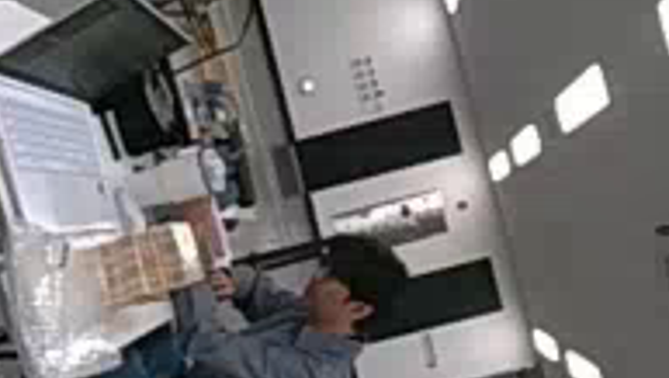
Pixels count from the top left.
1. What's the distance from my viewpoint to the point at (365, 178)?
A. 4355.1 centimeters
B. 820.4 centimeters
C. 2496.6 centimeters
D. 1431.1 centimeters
B. 820.4 centimeters
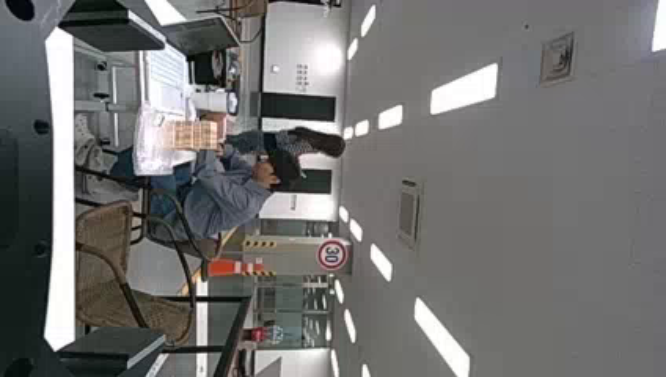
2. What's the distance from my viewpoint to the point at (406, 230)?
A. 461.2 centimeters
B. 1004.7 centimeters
A. 461.2 centimeters
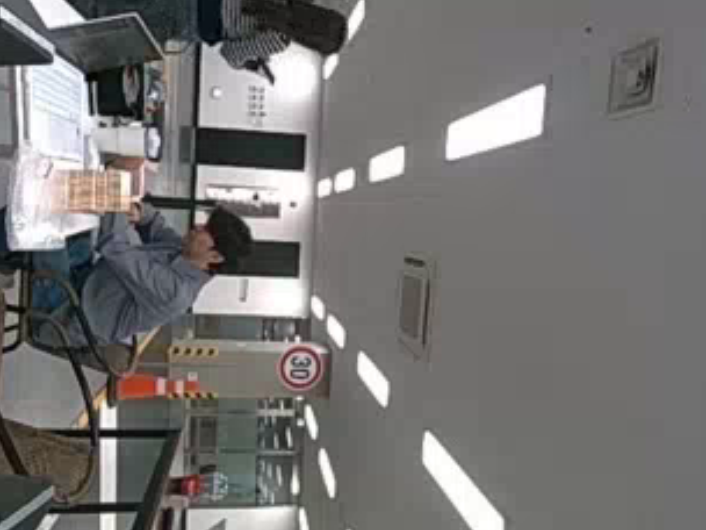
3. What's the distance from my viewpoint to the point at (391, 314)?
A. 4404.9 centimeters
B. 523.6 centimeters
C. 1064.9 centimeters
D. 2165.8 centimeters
B. 523.6 centimeters
